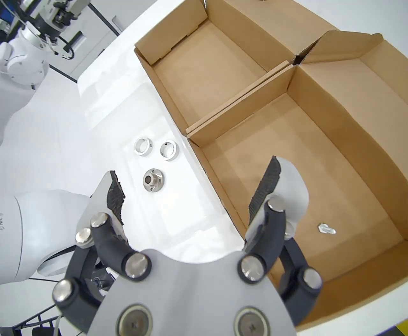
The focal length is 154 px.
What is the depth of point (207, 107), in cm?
34.8
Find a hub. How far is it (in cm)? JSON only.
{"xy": [153, 180], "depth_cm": 34.0}
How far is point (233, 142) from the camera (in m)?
0.311
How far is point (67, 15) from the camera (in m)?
0.284
